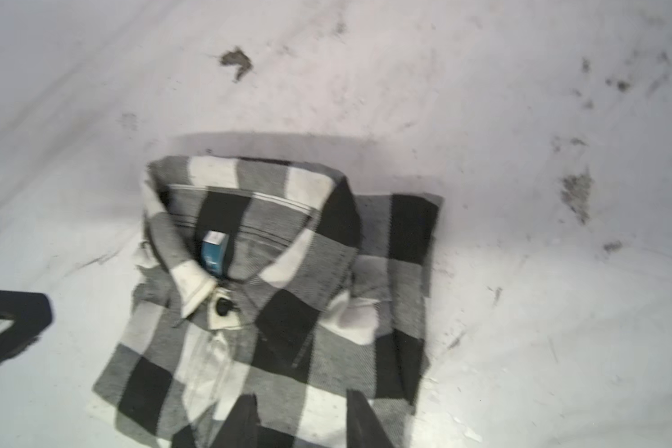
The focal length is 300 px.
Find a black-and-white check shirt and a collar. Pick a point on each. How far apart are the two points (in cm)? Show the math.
Black-and-white check shirt: at (324, 281), depth ≈ 17.6 cm
Collar: at (282, 298), depth ≈ 17.8 cm
Offset in the image plane ≈ 2.6 cm
Depth offset = 17.8 - 17.6 = 0.2 cm
Straight-line distance = sqrt(offset in the image plane^2 + depth offset^2) = sqrt(2.6^2 + 0.2^2) = 2.6 cm
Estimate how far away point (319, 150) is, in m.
0.231
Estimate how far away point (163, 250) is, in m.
0.216
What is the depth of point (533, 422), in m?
0.181
